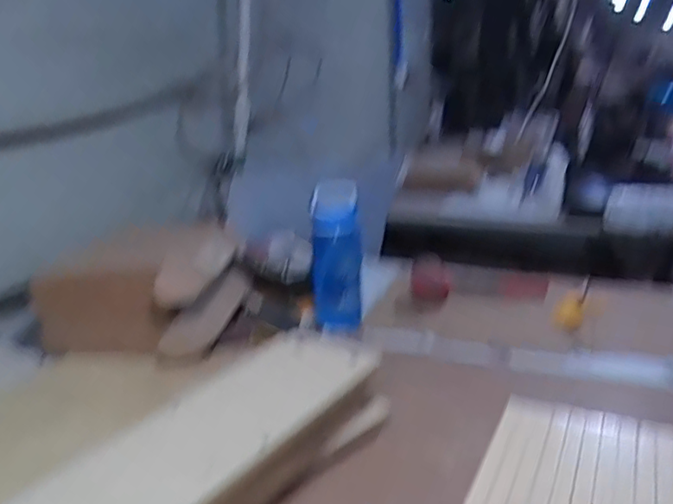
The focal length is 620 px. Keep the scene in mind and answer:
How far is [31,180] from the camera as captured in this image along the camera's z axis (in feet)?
4.176

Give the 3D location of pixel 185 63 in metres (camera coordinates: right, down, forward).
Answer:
(-0.463, -0.578, 1.908)

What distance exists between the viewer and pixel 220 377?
1.112 meters

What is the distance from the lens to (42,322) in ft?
3.957

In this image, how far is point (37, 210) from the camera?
125.7 centimetres

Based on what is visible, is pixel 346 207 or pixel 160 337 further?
pixel 346 207

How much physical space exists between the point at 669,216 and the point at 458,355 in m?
1.263

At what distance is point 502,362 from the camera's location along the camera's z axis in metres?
1.190

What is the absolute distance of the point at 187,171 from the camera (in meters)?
1.666

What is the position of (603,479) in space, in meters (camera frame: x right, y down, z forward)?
(0.252, 0.215, 0.588)

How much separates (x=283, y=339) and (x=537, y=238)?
1.452 metres

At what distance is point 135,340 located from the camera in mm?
1219

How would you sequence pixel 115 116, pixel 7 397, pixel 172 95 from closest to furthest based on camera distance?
pixel 7 397, pixel 115 116, pixel 172 95

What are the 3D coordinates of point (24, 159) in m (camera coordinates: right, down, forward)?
(-0.644, -0.192, 1.286)

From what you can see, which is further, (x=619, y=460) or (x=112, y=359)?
(x=112, y=359)

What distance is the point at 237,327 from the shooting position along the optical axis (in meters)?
1.407

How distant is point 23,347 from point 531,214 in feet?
5.641

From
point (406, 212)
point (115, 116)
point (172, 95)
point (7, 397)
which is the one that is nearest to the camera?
point (7, 397)

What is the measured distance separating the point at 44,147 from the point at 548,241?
1637 millimetres

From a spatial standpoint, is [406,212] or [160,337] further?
[406,212]

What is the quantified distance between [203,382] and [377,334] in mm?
357

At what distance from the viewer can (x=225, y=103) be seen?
207.8 centimetres

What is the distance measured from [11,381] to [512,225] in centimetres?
166.8
